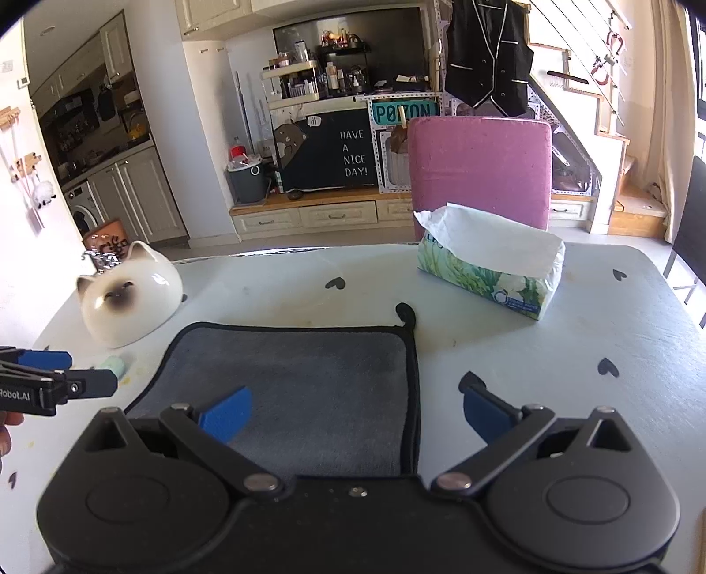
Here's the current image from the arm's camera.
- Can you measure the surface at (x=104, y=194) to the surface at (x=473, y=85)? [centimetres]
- 273.0 cm
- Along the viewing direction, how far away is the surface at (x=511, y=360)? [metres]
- 0.303 m
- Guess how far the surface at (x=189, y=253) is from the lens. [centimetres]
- 216.1 cm
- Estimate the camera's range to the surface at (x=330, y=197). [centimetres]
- 188.2 cm
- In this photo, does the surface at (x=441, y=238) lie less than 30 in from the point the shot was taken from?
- yes
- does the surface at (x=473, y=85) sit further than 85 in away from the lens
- no
